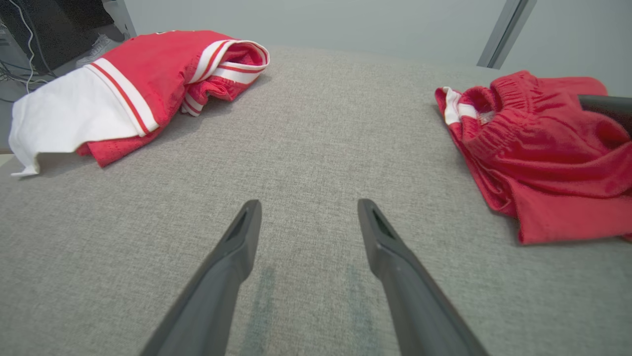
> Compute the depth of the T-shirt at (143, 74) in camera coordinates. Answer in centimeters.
20.0
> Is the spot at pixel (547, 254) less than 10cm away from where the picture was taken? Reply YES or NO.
NO
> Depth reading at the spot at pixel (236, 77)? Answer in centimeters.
23.5
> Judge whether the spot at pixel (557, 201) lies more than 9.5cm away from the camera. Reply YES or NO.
YES
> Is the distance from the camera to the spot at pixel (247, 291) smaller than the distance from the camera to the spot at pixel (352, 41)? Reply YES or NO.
YES
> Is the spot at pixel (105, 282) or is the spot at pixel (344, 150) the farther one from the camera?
spot at pixel (344, 150)
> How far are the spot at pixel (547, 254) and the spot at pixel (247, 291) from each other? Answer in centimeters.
18.1
